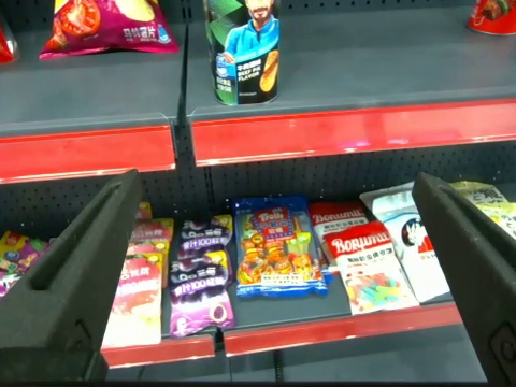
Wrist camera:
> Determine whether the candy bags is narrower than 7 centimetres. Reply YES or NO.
NO
